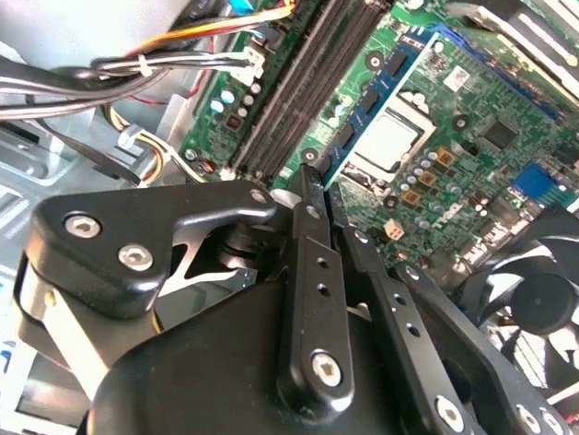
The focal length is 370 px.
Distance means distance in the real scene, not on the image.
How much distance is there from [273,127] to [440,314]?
6.73 inches

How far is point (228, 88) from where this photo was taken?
23.1 centimetres

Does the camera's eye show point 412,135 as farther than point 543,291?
Yes

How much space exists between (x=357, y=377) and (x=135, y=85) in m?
0.176

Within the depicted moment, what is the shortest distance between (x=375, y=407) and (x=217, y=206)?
63 mm

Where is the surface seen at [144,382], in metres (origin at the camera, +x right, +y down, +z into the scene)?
(-0.023, 0.026, 0.057)

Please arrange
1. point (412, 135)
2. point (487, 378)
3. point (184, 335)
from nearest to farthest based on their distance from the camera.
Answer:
1. point (184, 335)
2. point (487, 378)
3. point (412, 135)

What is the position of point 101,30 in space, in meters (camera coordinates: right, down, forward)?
(-0.121, -0.120, 0.230)

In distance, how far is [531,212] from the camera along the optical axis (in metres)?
0.273

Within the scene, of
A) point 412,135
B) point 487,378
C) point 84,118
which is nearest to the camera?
point 487,378

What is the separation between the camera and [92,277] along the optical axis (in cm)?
6.8

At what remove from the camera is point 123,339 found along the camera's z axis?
69 millimetres

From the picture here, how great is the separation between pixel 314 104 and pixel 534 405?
0.646 feet

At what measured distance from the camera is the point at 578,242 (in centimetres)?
20.5

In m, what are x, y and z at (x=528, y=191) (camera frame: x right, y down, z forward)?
(0.177, -0.019, 0.268)

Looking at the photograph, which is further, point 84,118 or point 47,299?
point 84,118

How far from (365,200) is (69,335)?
9.29 inches

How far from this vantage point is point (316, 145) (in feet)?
0.843

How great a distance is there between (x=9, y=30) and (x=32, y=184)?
13.0 centimetres

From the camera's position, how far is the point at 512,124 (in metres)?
0.249

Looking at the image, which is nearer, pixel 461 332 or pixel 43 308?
pixel 43 308

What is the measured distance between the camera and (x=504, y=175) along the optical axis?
0.270 meters

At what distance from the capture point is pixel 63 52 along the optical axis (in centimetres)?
23.6
